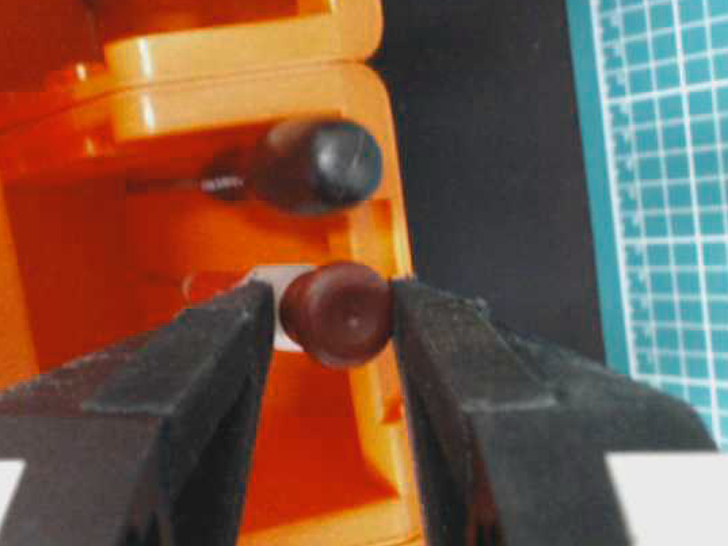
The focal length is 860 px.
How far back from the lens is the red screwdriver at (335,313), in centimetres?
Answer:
15.0 centimeters
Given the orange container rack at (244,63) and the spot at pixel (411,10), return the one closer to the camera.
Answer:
the orange container rack at (244,63)
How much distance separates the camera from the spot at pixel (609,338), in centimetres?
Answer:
32.8 centimeters
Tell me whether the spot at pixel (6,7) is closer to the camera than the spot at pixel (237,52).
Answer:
no
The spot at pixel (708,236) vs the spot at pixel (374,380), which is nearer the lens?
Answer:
the spot at pixel (374,380)
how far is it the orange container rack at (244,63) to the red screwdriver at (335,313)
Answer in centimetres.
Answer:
5.9 centimeters
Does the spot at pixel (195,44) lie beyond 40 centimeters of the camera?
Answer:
no
